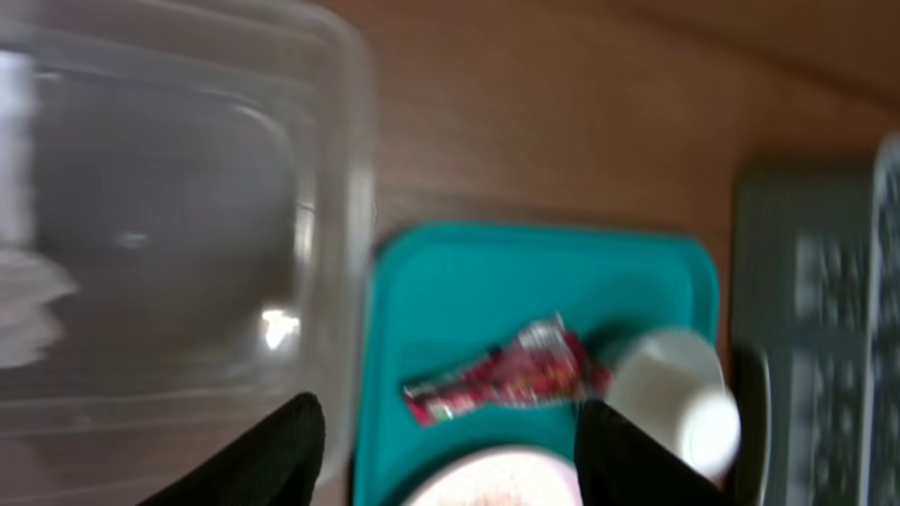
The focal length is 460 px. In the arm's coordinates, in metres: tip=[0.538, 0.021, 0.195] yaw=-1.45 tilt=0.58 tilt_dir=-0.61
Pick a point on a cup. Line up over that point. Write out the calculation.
Cup: at (670, 394)
Spot straight below the gripper: (322, 298)
Gap right in the image ≈ 0.215 m
Gap up in the image ≈ -0.063 m
Image right, in the arm's axes = (cos(yaw), sin(yaw)) = (cos(-1.45), sin(-1.45)) = (0.121, -0.993)
Image up, in the arm's axes = (-sin(yaw), cos(yaw)) = (0.993, 0.121)
Move = gap right · image right + gap up · image up = 0.215 · (0.121, -0.993) + (-0.063) · (0.993, 0.121) = (-0.037, -0.221) m
Goal = tip + move = (0.538, 0.021) + (-0.037, -0.221) = (0.501, -0.200) m
Distance to move = √((-0.037)² + (-0.221)²) = 0.224 m
Lined up to begin with (within 0.02 m)? 0.224 ≥ 0.02, so no
